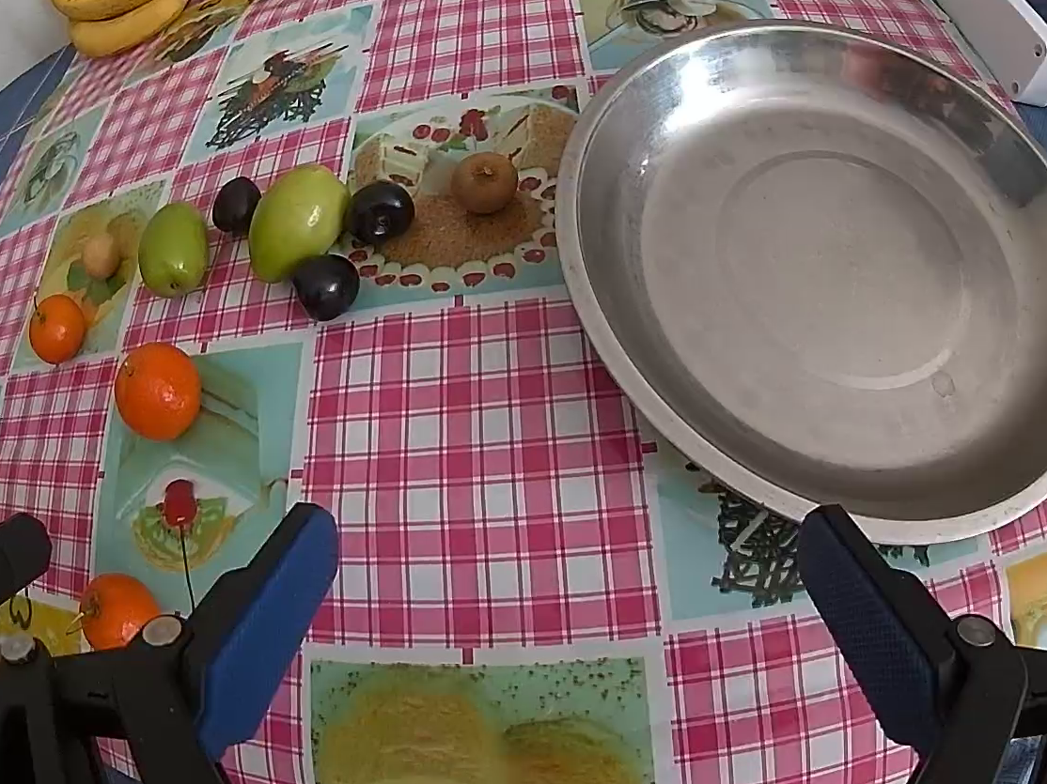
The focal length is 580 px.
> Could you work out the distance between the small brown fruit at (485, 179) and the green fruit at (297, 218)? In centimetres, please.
7.6 centimetres
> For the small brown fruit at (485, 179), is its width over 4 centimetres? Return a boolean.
false
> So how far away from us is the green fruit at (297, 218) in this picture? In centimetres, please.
20.4 centimetres
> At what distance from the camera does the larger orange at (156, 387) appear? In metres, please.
0.180 metres
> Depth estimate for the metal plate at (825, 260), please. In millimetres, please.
208 millimetres
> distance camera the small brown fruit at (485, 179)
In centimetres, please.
21.3 centimetres
